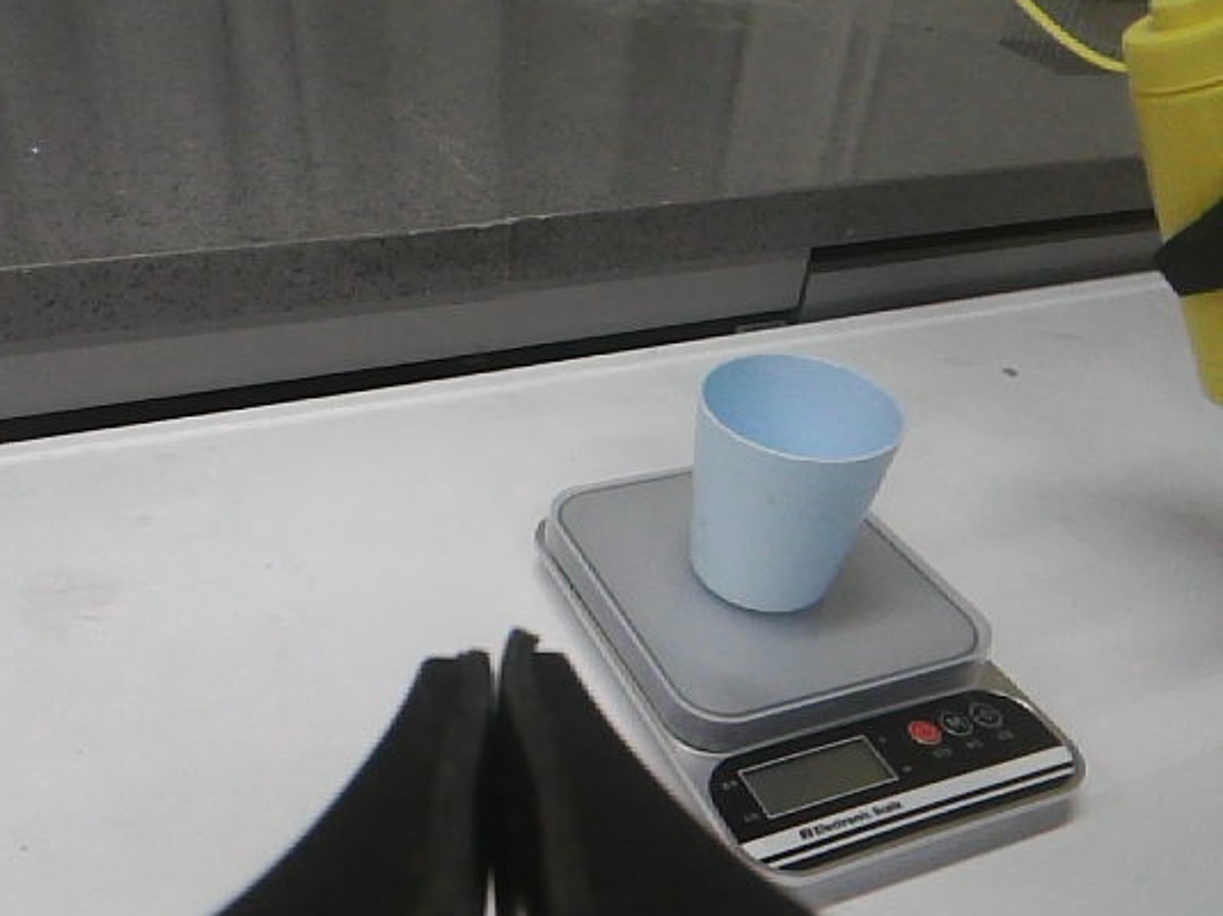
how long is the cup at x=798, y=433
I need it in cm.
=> At full length, the cup at x=798, y=433 measures close to 10.0 centimetres.
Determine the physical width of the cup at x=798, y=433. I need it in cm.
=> The width of the cup at x=798, y=433 is 6.5 centimetres.
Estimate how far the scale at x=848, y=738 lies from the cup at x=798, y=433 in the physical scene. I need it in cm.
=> A straight line from the cup at x=798, y=433 to the scale at x=848, y=738 would be 12.1 centimetres long.
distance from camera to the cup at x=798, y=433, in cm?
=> In camera coordinates, the cup at x=798, y=433 has a depth of 45.8 centimetres.
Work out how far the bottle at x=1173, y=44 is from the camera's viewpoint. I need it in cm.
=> The bottle at x=1173, y=44 sits 40.4 centimetres from the camera.
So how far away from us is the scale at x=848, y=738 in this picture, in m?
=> The estimated depth of the scale at x=848, y=738 from the camera is 0.416 metres.
